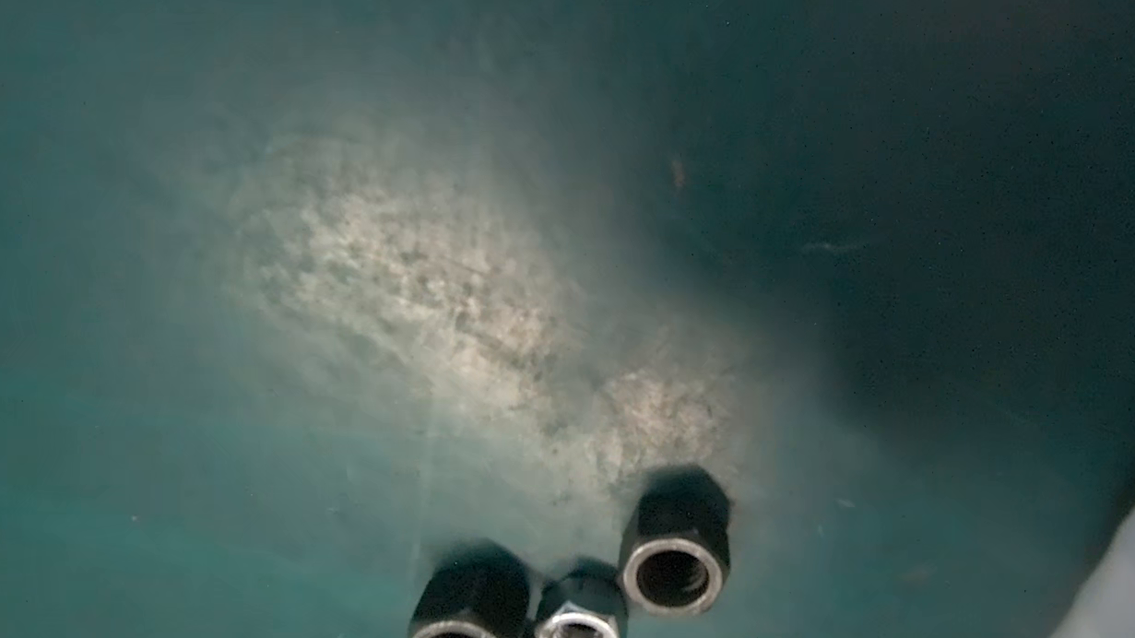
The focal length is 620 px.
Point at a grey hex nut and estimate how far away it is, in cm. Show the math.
Position in the image: (678, 533)
Edges: (674, 470), (674, 616)
Size in the image = 616 - 470 = 146 px
Real size ~ 2.8 cm
Depth = focal length * real size / size in the image = 620 * 2.8 / 146 = 11.9 cm
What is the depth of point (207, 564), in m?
0.14
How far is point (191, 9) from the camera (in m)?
0.10
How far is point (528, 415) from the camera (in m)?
0.12
